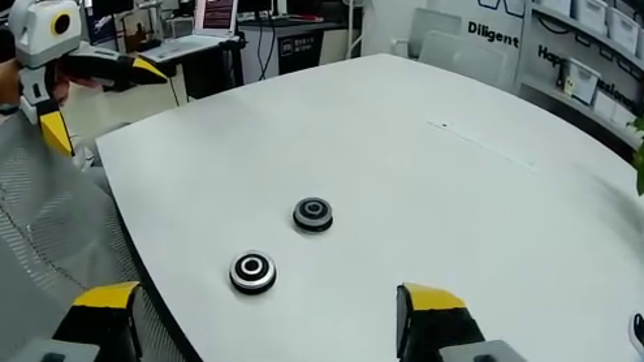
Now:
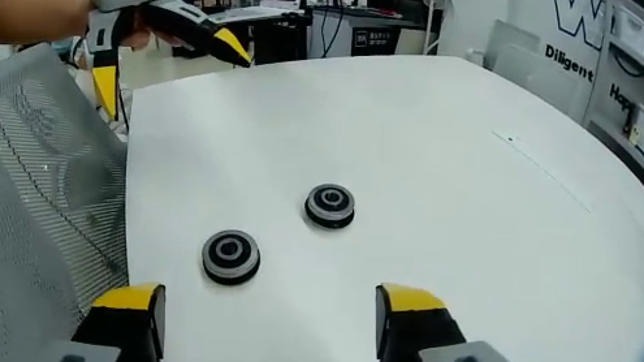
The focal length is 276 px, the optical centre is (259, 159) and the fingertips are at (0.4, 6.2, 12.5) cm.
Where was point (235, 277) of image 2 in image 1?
[259, 287]
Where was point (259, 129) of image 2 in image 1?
[228, 160]
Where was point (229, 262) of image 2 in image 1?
[253, 276]
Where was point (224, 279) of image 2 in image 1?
[250, 290]
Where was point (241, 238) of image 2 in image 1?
[258, 256]
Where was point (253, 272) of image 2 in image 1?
[272, 282]
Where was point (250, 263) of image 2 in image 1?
[270, 275]
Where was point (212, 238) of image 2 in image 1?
[235, 259]
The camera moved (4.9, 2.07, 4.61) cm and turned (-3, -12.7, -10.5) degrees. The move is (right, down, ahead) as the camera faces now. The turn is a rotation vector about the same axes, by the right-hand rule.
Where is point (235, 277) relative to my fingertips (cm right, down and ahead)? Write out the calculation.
In image 1: (259, 287)
Lens distortion: small
With the camera's turn undone = (259, 287) rotated by (3, 12.7, 10.5) degrees = (298, 275)
Disparity in x = 298 − 235 = 63 px
Pixels from centre = 298 − 259 = 39 px
Depth = (focal length × move right − pixels from centre × move ahead) / disparity = (276 × 4.9 − 39 × 4.61) / 63 = (1352.4 − 179.79) / 63 = 1172.61 / 63 = 18.6 cm
Right of the camera ≈ -1.8 cm
Down from the camera ≈ 8.5 cm
Offset = (right, down, depth) − fingertips = (-1.8, 8.5, 18.6) − (0.4, 6.2, 12.5) = (-2.2, 2.3, 6.1) cm
Would the fingertips close on that exact spot? no
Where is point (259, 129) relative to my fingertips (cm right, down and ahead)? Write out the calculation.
In image 1: (228, 160)
Lens distortion: small
With the camera's turn undone = (228, 160) rotated by (3, 12.7, 10.5) degrees = (291, 146)
Disparity in x = 291 − 259 = 32 px
Pixels from centre = 291 − 259 = 32 px
Depth = (focal length × move right − pixels from centre × move ahead) / disparity = (276 × 4.9 − 32 × 4.61) / 32 = (1352.4 − 147.52) / 32 = 1204.88 / 32 = 37.7 cm
Right of the camera = (x − centre x) × depth / focal length = (259 − 259) × 37.7 / 276 = 0.0 cm
Down from the camera = (y − centre y) × depth / focal length = (129 − 159) × 37.7 / 276 = -4.1 cm
Offset = (right, down, depth) − fingertips = (0.0, -4.1, 37.7) − (0.4, 6.2, 12.5) = (-0.4, -10.3, 25.2) cm
Would the fingertips close on that exact spot? no
